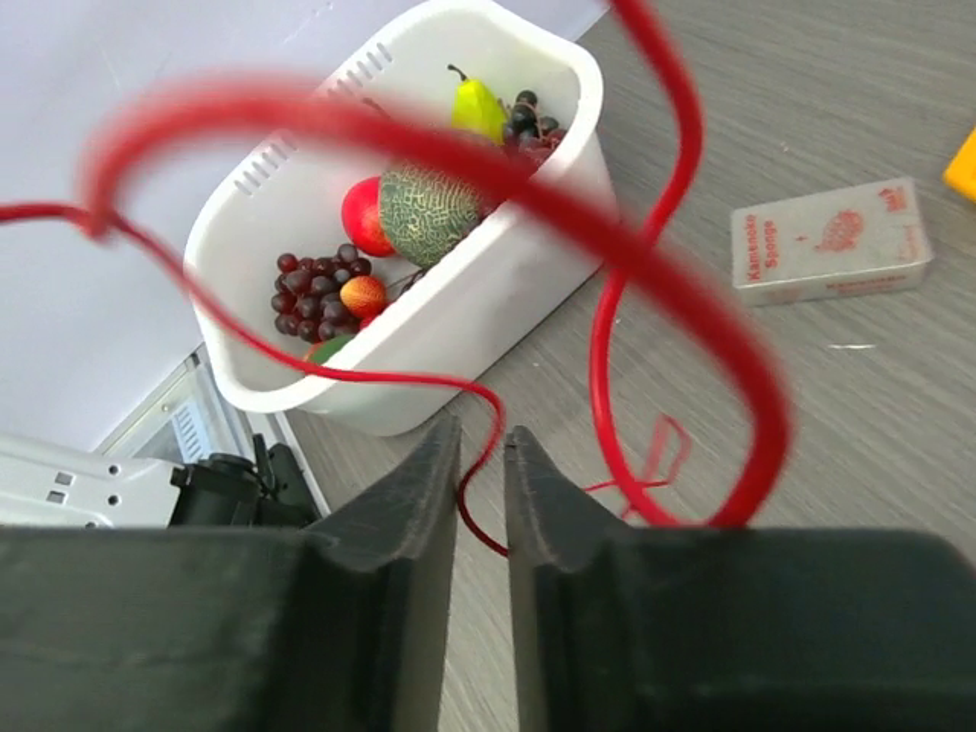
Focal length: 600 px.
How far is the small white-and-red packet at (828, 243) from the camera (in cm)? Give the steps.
Actual size ≈ 7.2 cm
Edges: (819, 194), (838, 296)
Size in pixels = sqrt((838 - 819)^2 + (296 - 194)^2) = 104 px
Distance = focal length * actual size / size in pixels = 600 * 7.2 / 104 = 41.5 cm
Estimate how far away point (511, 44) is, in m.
0.465
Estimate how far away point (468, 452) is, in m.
0.480
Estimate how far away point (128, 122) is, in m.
0.530
